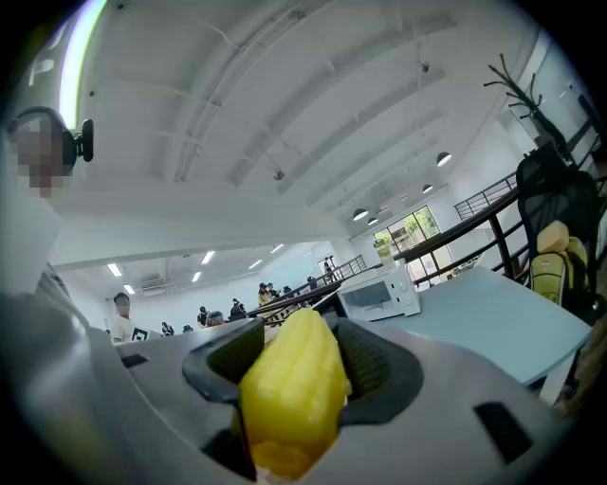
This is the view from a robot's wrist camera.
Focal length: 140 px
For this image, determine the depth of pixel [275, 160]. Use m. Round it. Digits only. 2.9
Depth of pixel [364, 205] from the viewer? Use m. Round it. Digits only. 5.9
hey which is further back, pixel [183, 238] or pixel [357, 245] pixel [357, 245]
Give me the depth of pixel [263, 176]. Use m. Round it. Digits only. 3.1
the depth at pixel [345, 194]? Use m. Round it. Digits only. 5.1
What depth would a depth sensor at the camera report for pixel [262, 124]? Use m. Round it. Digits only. 1.9
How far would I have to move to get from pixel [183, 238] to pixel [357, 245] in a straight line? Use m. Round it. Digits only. 6.3
